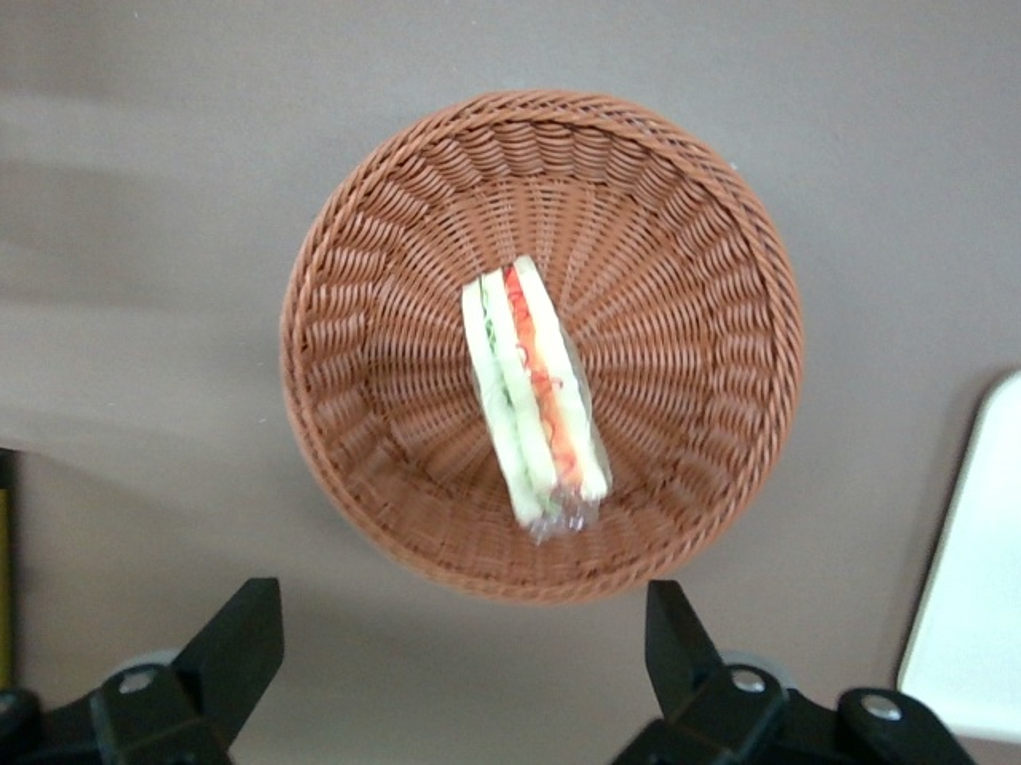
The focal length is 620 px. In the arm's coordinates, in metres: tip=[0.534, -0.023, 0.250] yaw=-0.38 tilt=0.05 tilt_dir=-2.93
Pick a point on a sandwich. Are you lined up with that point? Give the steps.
Sandwich: at (535, 394)
Spot straight below the gripper: (500, 440)
Gap right in the image ≈ 0.017 m
Gap up in the image ≈ 0.021 m
Image right, in the arm's axes = (cos(yaw), sin(yaw)) = (cos(-0.38), sin(-0.38)) = (0.929, -0.371)
Image up, in the arm's axes = (-sin(yaw), cos(yaw)) = (0.371, 0.929)
Move = gap right × image right + gap up × image up = 0.017 × (0.929, -0.371) + 0.021 × (0.371, 0.929) = (0.024, 0.013) m
Goal = tip + move = (0.534, -0.023) + (0.024, 0.013) = (0.558, -0.010) m
Length of the move = √(0.024² + 0.013²) = 0.027 m
Lined up (within 0.02 m)? 0.027 ≥ 0.02, so no
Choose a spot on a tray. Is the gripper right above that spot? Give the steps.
Tray: at (973, 590)
Spot straight below the gripper: (500, 440)
Gap right in the image ≈ 0.322 m
Gap up in the image ≈ -0.137 m
Image right, in the arm's axes = (cos(yaw), sin(yaw)) = (cos(-0.38), sin(-0.38)) = (0.929, -0.371)
Image up, in the arm's axes = (-sin(yaw), cos(yaw)) = (0.371, 0.929)
Move = gap right × image right + gap up × image up = 0.322 × (0.929, -0.371) + (-0.137) × (0.371, 0.929) = (0.248, -0.247) m
Goal = tip + move = (0.534, -0.023) + (0.248, -0.247) = (0.782, -0.270) m
Length of the move = √(0.248² + (-0.247)²) = 0.350 m
Lined up (within 0.02 m)? 0.350 ≥ 0.02, so no
